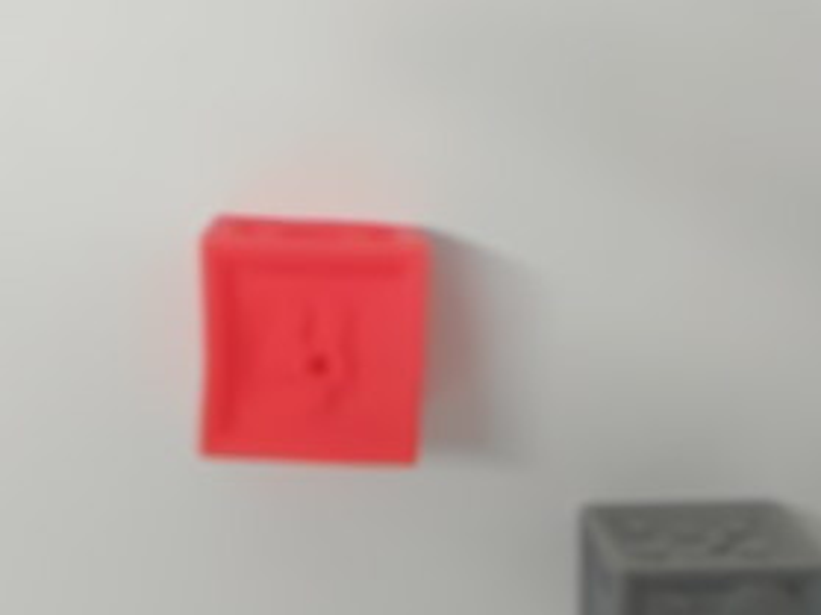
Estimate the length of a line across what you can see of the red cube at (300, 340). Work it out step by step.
True span ≈ 5.2 cm
Edges: (206, 336), (423, 346)
Span in the image = √((423 - 206)² + (346 - 336)²) = 217 px
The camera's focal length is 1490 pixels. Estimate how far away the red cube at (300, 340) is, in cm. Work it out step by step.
Depth = focal length · true span / span in the image = 1490 · 5.2 / 217 = 35.7 cm
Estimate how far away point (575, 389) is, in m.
0.408
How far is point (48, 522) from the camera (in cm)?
41.9
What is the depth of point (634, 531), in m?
0.397
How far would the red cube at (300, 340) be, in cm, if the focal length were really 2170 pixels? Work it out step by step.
Depth = focal length · true span / span in the image = 2170 · 5.2 / 217 = 52.0 cm
